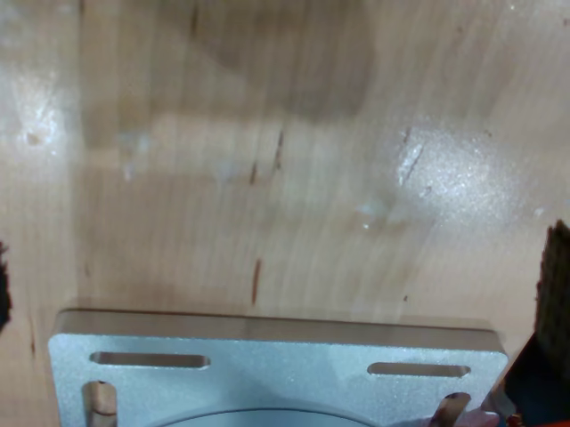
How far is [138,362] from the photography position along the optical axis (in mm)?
127

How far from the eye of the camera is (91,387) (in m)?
0.137

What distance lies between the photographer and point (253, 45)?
92 mm

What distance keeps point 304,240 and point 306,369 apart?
0.036m

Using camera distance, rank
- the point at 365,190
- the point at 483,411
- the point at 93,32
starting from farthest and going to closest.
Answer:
the point at 483,411 → the point at 365,190 → the point at 93,32

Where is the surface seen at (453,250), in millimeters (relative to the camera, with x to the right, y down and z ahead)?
(36, 9, 122)

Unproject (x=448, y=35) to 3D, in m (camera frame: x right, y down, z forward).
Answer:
(0.027, -0.030, 0.094)

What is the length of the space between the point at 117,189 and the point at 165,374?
0.049 metres

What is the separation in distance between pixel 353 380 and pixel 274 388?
20 millimetres

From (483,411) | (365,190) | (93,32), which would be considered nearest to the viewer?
(93,32)

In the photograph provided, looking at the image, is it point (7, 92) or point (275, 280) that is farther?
point (275, 280)

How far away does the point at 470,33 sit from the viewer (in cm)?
9.4

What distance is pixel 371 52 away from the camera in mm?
94

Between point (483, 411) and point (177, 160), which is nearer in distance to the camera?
point (177, 160)

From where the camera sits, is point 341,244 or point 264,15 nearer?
point 264,15

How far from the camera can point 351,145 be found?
0.105 meters

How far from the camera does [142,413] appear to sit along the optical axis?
138mm

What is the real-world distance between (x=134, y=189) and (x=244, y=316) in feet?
0.136

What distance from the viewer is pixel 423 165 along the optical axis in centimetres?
10.9

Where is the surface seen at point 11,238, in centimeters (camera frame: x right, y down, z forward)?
(-5.6, 0.6, 11.0)

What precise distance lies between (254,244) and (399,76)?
0.149 feet

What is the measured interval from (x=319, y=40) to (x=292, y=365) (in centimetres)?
7.7

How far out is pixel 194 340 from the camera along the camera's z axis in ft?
0.403
